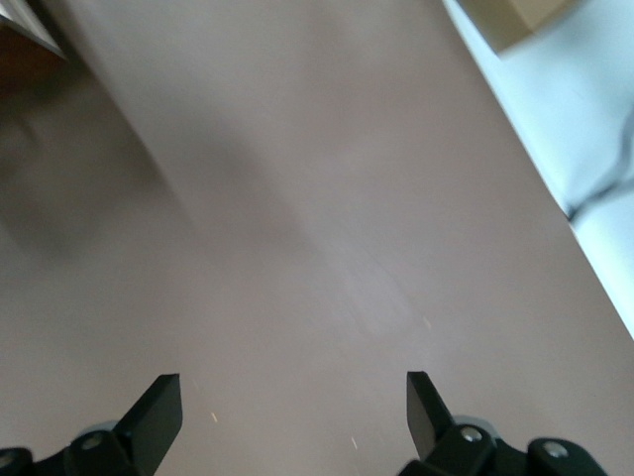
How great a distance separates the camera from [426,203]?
455 millimetres

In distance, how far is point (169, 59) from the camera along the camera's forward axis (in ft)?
1.37

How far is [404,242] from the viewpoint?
0.46 m

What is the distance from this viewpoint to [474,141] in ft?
1.49

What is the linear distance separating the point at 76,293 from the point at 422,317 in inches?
15.88

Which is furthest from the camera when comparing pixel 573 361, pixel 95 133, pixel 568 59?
pixel 573 361

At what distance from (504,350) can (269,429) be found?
1.006 ft

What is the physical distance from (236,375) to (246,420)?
0.06 m

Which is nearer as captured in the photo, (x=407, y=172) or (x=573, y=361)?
(x=407, y=172)

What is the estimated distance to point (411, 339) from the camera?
18.38 inches

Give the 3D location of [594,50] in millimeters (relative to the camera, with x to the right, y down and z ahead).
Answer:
(329, -227, 454)

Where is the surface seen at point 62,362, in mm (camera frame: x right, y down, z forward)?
(-294, 141, 435)

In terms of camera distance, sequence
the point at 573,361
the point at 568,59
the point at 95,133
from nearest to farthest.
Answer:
the point at 95,133
the point at 568,59
the point at 573,361

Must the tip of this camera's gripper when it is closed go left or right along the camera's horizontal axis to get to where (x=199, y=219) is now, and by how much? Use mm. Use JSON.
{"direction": "left", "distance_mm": 125}

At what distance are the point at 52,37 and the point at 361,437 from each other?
0.57 metres

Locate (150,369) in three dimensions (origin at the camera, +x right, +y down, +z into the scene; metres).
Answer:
(-0.197, 0.151, 0.444)

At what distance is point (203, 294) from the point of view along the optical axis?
1.452 feet

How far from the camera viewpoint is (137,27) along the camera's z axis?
1.356 ft

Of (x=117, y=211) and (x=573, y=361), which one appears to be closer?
(x=117, y=211)

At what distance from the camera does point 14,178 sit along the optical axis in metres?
0.41

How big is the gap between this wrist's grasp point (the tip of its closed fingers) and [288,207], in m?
0.30

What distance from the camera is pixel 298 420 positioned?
18.25 inches

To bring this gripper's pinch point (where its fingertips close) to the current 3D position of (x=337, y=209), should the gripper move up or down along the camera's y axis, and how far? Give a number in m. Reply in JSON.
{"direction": "up", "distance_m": 0.094}

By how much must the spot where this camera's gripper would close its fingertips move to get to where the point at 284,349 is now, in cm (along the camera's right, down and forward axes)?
(-3.0, 7.1, 29.1)

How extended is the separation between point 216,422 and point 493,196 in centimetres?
43.0

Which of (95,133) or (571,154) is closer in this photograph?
(95,133)

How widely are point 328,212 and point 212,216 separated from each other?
0.435ft
